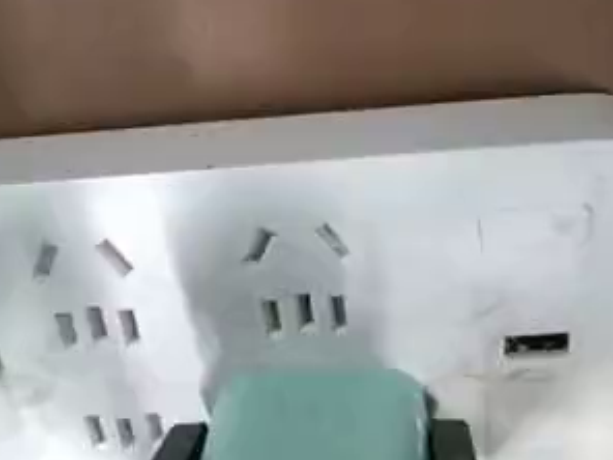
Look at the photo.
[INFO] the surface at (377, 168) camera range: 14.1 centimeters.
